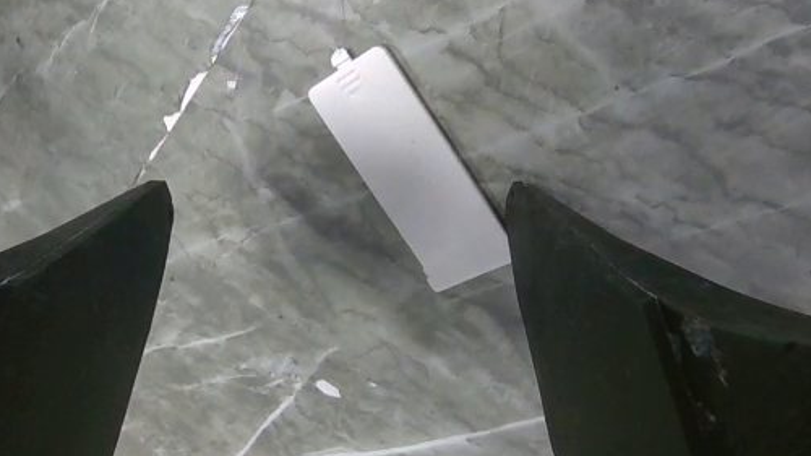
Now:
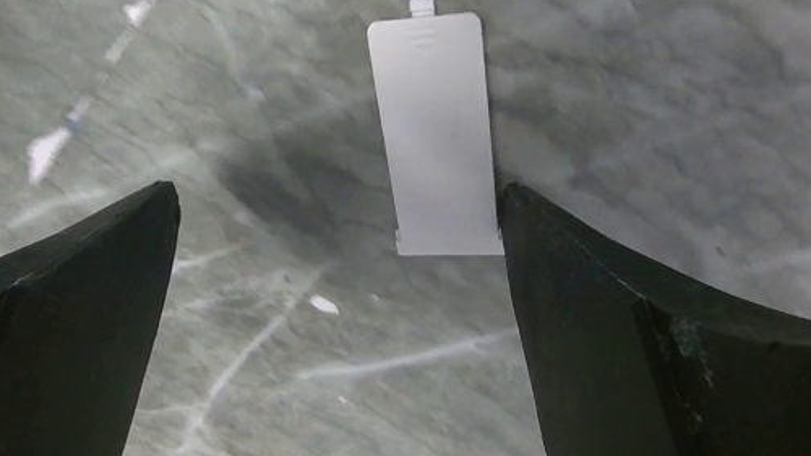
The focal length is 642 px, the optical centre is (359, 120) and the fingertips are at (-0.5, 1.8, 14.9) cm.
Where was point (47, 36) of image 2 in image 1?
[102, 137]
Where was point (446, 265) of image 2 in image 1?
[435, 359]
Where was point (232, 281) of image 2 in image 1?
[248, 360]
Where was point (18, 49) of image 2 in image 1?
[79, 147]
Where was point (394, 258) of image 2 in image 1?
[388, 348]
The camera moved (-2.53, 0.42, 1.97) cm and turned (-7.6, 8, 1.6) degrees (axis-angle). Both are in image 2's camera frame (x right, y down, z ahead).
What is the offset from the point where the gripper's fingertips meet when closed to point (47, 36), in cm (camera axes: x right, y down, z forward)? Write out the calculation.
Same point in image 1: (102, 137)
Lens distortion: small
Corrected for the turn = (102, 137) rotated by (7.6, -8, -1.6) degrees = (-11, 59)
Shift in x = -11 - 47 = -58 px
Pixels from centre = -11 - 359 = -370 px
Depth = (focal length * move right - pixels from centre * move ahead) / shift = (642 * (-2.53) - (-370) * 1.97) / (-58) = (-1624.26 - (-728.9)) / (-58) = -895.36 / (-58) = 15.4 cm
Right of the camera = (x - centre x) * depth / focal length = (47 - 359) * 15.4 / 642 = -7.5 cm
Down from the camera = (y - centre y) * depth / focal length = (36 - 120) * 15.4 / 642 = -2.0 cm
From the fingertips = (right, down, depth) - fingertips = (-7.5, -2.0, 15.4) - (-0.5, 1.8, 14.9) = (-7.0, -3.8, 0.5) cm
Would the fingertips close on that exact spot? no
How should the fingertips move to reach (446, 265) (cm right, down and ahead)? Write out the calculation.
Same point in image 1: (435, 359)
Lens distortion: small
Corrected for the turn = (435, 359) rotated by (7.6, -8, -1.6) degrees = (349, 264)
Shift in x = 349 - 446 = -97 px
Pixels from centre = 349 - 359 = -10 px
Depth = (focal length * move right - pixels from centre * move ahead) / shift = (642 * (-2.53) - (-10) * 1.97) / (-97) = (-1624.26 - (-19.7)) / (-97) = -1604.56 / (-97) = 16.5 cm
Right of the camera = (x - centre x) * depth / focal length = (446 - 359) * 16.5 / 642 = 2.2 cm
Down from the camera = (y - centre y) * depth / focal length = (265 - 120) * 16.5 / 642 = 3.7 cm
From the fingertips = (right, down, depth) - fingertips = (2.2, 3.7, 16.5) - (-0.5, 1.8, 14.9) = (2.7, 1.9, 1.6) cm
Would the fingertips close on that exact spot? no
